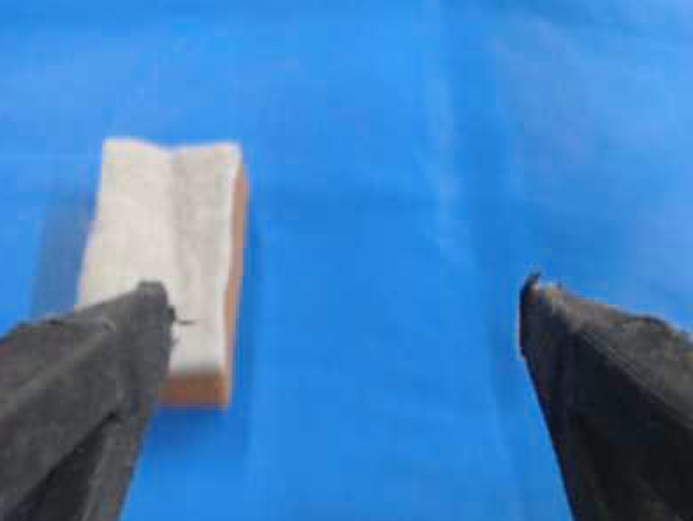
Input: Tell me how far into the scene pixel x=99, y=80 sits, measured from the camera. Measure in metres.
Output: Roughly 0.496m.
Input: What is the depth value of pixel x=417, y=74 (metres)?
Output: Roughly 0.512m.
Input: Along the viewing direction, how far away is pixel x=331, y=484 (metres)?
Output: Roughly 0.389m.
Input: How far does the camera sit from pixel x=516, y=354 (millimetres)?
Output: Roughly 424mm.
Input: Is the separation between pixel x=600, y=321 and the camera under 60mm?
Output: No.
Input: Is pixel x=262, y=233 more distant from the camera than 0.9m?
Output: No.
